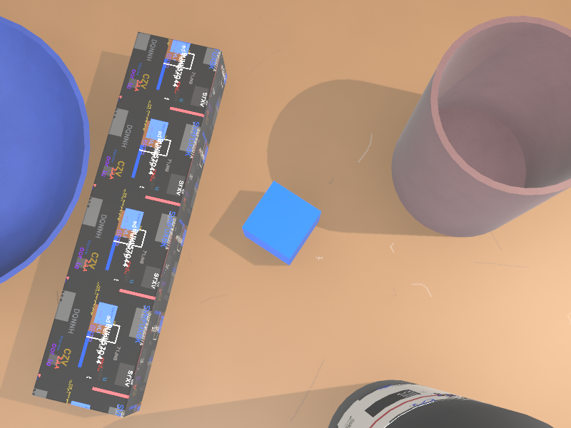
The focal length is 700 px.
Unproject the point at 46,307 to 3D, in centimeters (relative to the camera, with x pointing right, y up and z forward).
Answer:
(-13.5, -5.3, 39.8)

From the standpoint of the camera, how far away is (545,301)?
1.306 feet

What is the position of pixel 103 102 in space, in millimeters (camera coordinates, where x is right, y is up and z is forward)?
(-109, 67, 420)

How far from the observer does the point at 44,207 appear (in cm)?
39.6

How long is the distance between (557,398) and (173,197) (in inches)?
9.33

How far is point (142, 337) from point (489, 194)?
182mm

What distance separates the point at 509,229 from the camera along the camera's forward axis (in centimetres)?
40.6

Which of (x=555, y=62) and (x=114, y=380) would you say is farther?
(x=114, y=380)

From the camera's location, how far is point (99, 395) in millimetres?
349

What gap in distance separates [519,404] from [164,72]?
10.50 inches

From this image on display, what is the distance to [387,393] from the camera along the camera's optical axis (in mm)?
313

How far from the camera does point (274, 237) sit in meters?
0.374

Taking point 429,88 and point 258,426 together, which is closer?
point 429,88

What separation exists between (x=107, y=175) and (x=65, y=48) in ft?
0.346

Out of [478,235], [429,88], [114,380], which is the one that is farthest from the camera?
[478,235]

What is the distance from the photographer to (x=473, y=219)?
35.3cm

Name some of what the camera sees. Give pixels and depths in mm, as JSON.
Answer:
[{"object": "box", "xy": [133, 228], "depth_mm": 365}]

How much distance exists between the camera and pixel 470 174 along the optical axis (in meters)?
0.295
